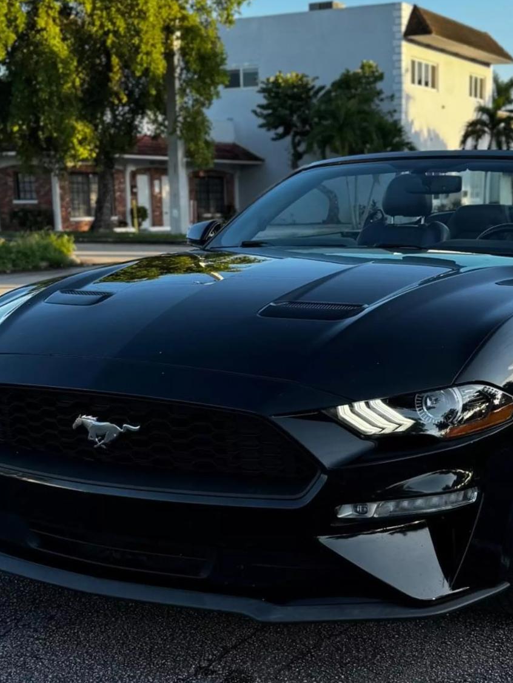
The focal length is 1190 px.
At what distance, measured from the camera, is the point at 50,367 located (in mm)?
3189

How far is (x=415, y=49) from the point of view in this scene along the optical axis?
174 ft

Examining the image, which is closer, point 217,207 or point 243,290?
point 243,290

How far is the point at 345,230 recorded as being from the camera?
15.3 feet

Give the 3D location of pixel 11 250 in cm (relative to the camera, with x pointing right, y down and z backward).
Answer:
(-423, -156, -2091)

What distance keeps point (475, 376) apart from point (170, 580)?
92 centimetres

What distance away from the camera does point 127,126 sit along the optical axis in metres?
36.7

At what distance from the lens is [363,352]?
9.87ft

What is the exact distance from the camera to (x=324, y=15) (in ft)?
174

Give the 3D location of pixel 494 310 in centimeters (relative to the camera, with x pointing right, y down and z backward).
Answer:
(66, -9, -330)

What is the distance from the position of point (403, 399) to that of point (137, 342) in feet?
2.49

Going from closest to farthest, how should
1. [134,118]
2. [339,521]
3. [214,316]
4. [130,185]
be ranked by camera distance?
[339,521]
[214,316]
[134,118]
[130,185]

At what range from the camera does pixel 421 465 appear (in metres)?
2.88

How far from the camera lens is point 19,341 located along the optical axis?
3404mm

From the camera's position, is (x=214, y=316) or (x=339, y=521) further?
(x=214, y=316)

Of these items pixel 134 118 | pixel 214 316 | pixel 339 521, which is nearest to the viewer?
pixel 339 521

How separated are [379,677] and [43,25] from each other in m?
32.0

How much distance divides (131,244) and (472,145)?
32.5 meters

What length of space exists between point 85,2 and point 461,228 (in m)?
31.1

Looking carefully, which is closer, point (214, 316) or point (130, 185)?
point (214, 316)

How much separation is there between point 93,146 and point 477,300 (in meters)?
31.5

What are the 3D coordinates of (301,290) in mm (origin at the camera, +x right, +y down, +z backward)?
(131, -147, -3510)

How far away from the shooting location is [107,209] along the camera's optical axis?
39595mm
